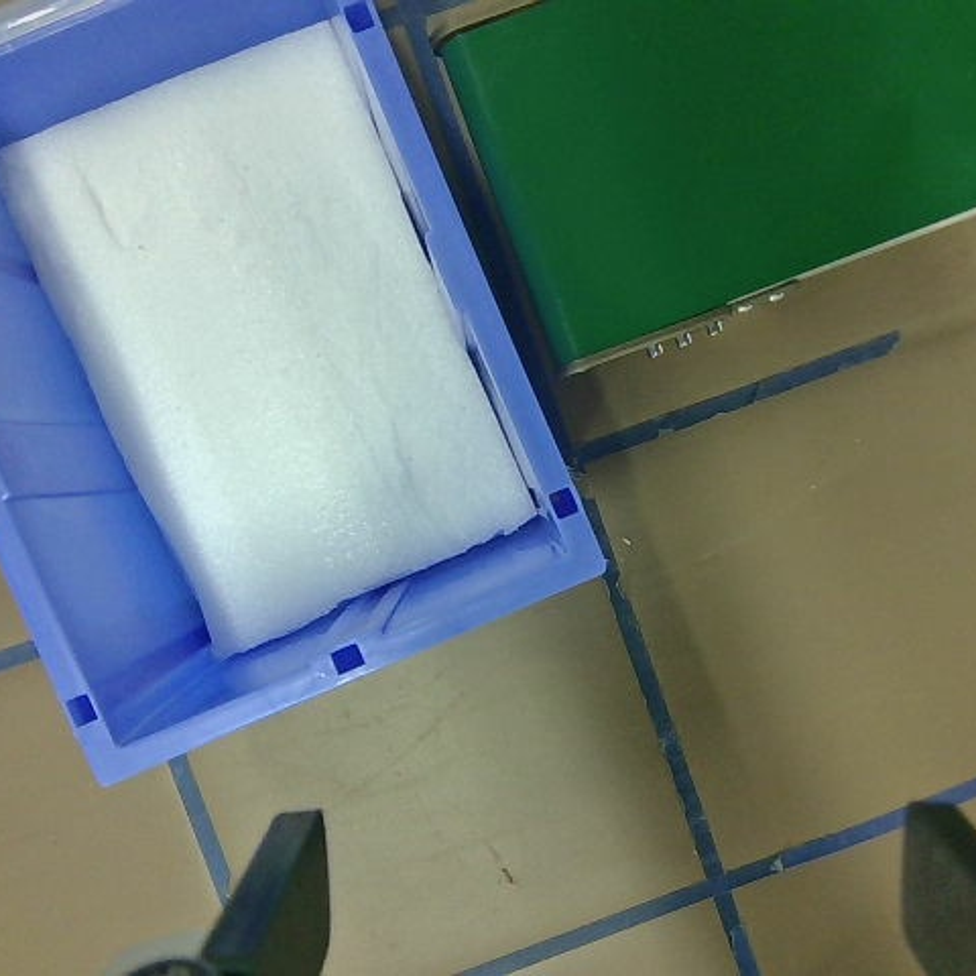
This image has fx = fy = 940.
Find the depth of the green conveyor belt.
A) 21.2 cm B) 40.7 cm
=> B
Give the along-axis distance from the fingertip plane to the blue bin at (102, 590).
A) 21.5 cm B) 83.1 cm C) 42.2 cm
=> A
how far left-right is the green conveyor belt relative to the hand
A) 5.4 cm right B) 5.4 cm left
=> A
